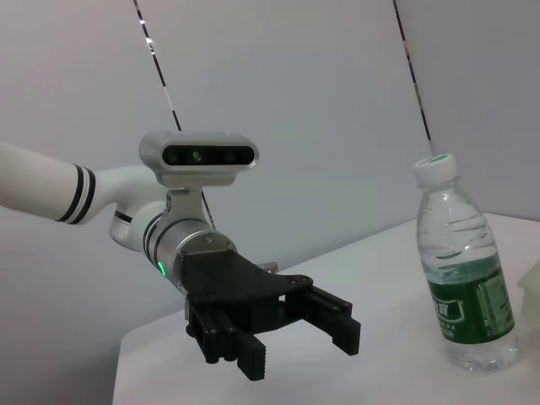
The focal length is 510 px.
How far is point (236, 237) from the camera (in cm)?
89.3
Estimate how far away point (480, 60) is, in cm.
72.8
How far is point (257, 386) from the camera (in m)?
0.525
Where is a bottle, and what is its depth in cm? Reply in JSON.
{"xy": [464, 279], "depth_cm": 40.6}
